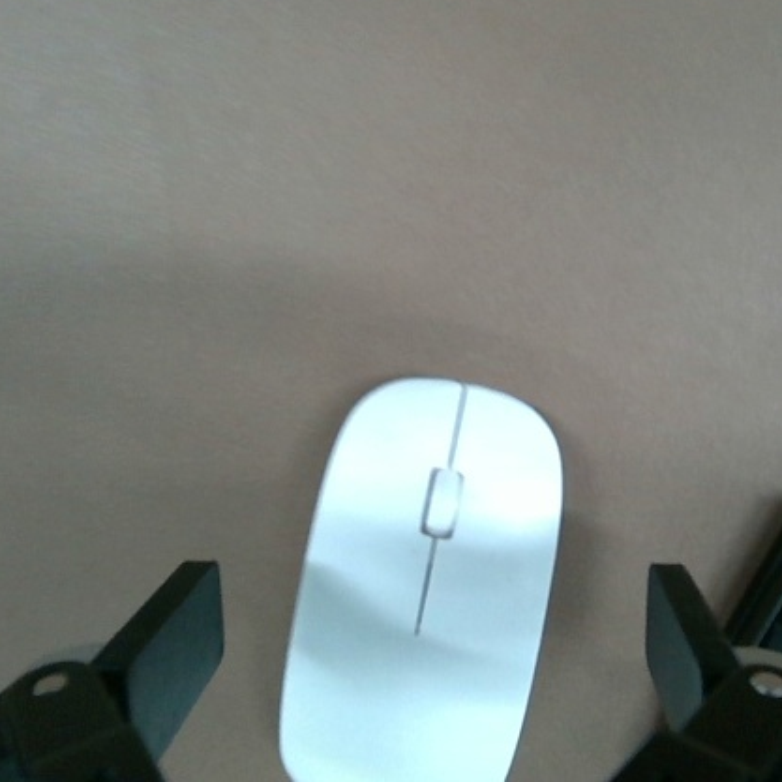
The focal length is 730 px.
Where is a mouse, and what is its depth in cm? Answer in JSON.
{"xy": [419, 623], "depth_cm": 16.0}
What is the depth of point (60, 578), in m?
0.188
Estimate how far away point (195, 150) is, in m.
0.184
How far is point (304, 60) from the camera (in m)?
0.182
